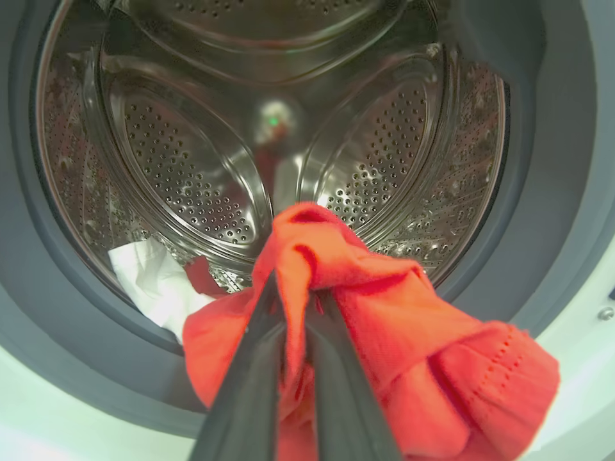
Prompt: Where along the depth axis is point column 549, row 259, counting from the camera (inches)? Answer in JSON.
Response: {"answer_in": 6.4}

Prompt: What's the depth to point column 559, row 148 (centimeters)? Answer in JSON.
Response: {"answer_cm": 15.3}

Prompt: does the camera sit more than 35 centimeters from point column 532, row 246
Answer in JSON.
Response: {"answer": false}

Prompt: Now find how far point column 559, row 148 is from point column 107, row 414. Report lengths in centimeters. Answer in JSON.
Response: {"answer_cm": 30.1}

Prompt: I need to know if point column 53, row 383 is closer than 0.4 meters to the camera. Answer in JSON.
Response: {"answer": true}

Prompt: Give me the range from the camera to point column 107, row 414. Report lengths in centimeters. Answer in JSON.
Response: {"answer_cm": 19.2}

